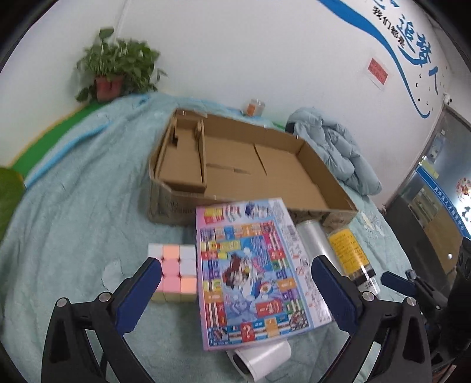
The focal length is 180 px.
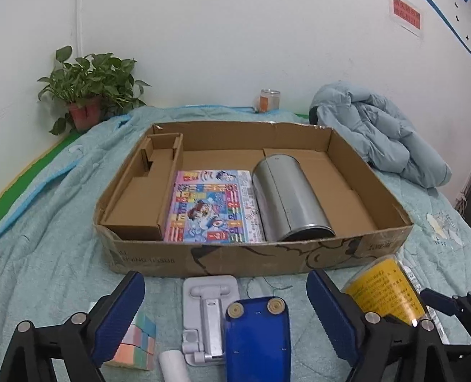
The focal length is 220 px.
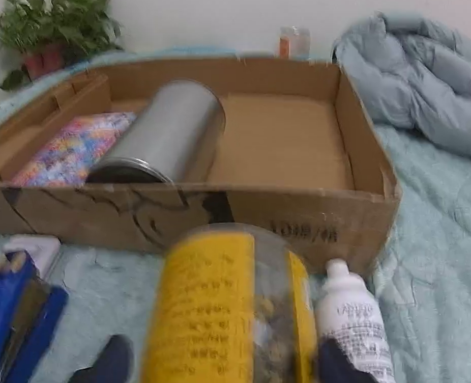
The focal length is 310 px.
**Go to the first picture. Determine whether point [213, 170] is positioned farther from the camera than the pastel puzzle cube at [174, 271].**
yes

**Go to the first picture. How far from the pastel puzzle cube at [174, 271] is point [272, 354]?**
0.131 meters

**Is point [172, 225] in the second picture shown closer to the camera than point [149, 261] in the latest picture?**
no

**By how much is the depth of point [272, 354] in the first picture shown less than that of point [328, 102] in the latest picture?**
0.339 meters

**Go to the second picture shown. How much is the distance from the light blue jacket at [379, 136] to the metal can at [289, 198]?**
0.419 meters

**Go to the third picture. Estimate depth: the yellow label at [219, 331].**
0.102 meters

